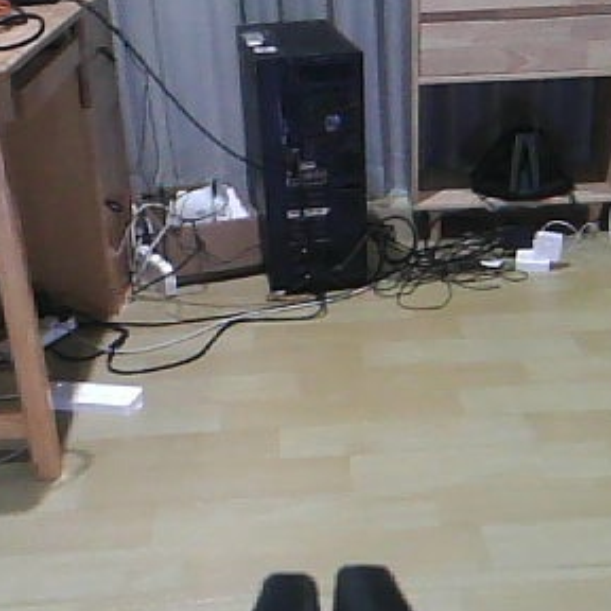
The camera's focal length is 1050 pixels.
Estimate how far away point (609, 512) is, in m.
1.74
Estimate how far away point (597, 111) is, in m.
3.06
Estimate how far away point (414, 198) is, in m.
2.93
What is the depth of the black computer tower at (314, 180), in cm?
270.1
